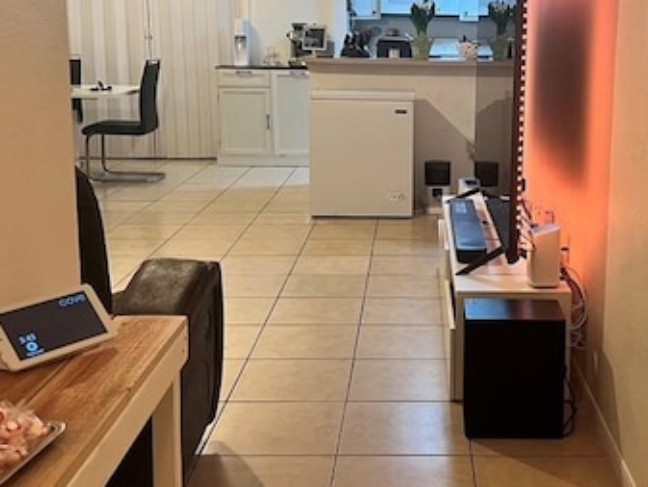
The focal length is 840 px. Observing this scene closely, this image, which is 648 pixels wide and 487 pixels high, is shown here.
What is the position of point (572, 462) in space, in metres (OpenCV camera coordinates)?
(0.74, 0.66, 2.51)

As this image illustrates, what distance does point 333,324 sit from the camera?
3.70 meters

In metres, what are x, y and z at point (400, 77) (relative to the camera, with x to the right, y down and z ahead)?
(0.53, -1.14, 5.69)

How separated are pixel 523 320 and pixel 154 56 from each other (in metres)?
5.96

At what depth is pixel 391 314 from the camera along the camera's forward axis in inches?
149

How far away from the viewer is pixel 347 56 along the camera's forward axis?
615cm

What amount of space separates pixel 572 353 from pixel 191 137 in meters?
5.52

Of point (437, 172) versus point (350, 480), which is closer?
point (350, 480)

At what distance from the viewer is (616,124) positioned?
2.28 metres

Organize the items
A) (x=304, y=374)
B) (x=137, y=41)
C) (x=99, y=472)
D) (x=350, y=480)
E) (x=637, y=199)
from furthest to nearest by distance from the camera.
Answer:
(x=137, y=41) → (x=304, y=374) → (x=350, y=480) → (x=637, y=199) → (x=99, y=472)

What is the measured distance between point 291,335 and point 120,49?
5007 millimetres

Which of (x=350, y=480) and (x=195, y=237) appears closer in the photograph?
(x=350, y=480)

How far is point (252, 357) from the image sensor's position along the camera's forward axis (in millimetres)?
3387

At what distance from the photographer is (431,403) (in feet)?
9.63

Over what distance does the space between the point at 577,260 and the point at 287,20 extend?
17.3ft

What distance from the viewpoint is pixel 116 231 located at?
5444mm

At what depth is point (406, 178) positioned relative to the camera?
17.9 ft

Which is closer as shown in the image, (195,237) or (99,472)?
(99,472)

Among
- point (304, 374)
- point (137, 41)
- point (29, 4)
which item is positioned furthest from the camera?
point (137, 41)

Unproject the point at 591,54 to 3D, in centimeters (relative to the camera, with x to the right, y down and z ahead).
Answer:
(85, -60, 257)

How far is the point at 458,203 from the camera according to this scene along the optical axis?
12.8 ft

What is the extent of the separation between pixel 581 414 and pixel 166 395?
1.65 m

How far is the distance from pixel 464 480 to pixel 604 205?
91cm
